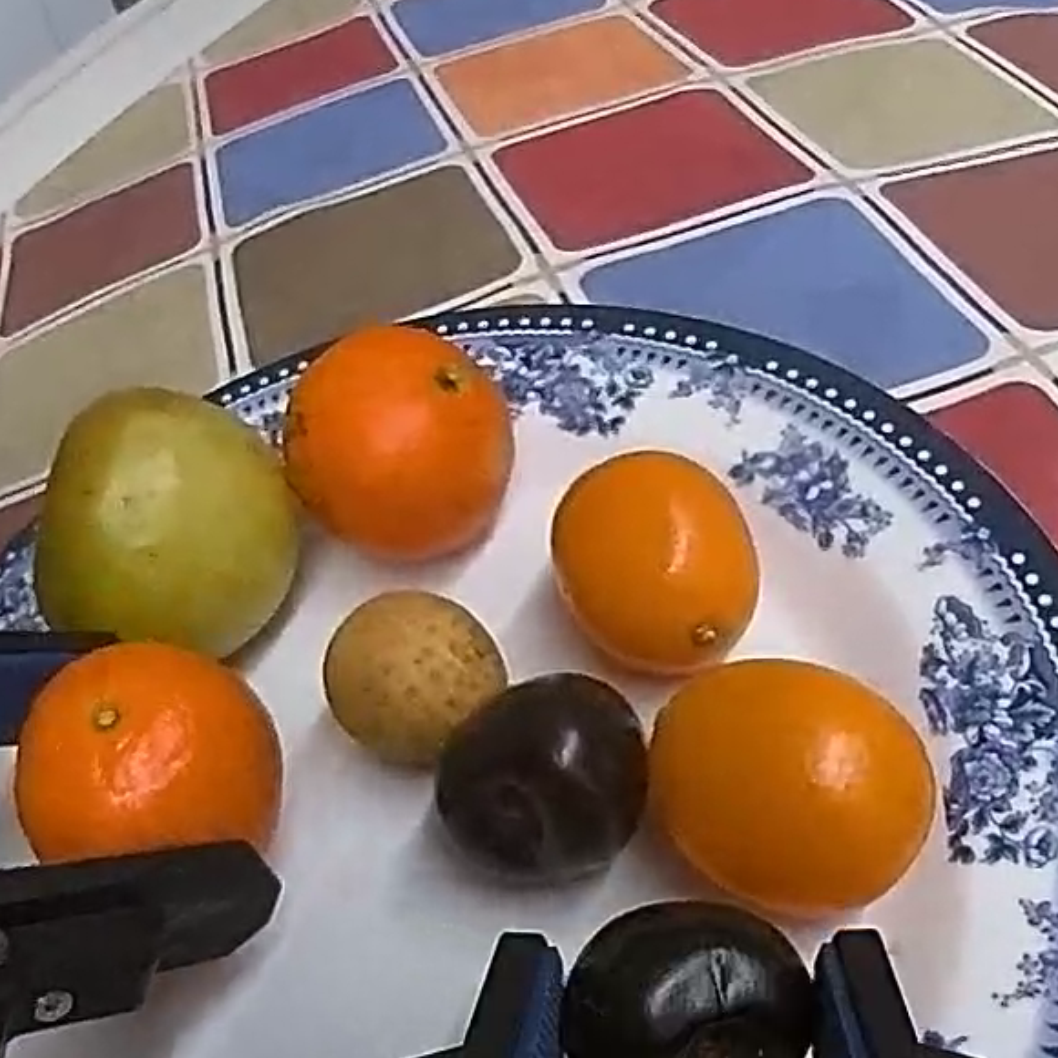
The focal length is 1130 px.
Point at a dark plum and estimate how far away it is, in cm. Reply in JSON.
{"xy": [542, 777], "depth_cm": 14.2}
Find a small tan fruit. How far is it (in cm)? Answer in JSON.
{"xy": [414, 677], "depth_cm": 15.6}
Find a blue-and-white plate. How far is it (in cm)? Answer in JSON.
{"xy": [1015, 723], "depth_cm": 15.3}
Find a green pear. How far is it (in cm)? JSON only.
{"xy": [168, 522], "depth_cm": 15.8}
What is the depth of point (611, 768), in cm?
14.3
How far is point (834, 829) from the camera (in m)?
0.13
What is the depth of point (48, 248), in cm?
29.6
